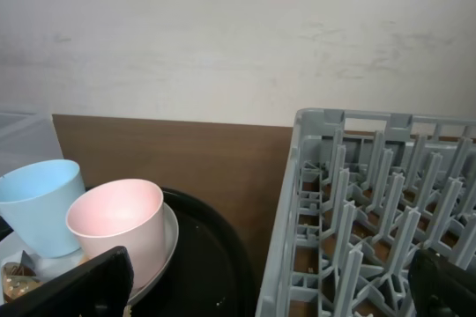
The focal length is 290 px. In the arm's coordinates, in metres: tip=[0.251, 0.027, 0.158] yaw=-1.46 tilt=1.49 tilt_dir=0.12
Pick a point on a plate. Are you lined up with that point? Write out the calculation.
Plate: pixel (11, 246)
Where the gripper would land if lowered straight down: below the picture
Offset right in the picture ≈ -0.271 m
Offset up in the picture ≈ 0.148 m
Picture right, in the arm's axes = (cos(yaw), sin(yaw)) = (cos(-1.46), sin(-1.46)) = (0.111, -0.994)
Picture up, in the arm's axes = (-sin(yaw), cos(yaw)) = (0.994, 0.111)
Move = offset right · picture right + offset up · picture up = -0.271 · (0.111, -0.994) + 0.148 · (0.994, 0.111) = (0.117, 0.286) m
New position = tip + move = (0.251, 0.027) + (0.117, 0.286) = (0.368, 0.313) m
Distance to move = √(0.117² + 0.286²) = 0.309 m
Lined up (within 0.02 m)? 0.309 ≥ 0.02, so no
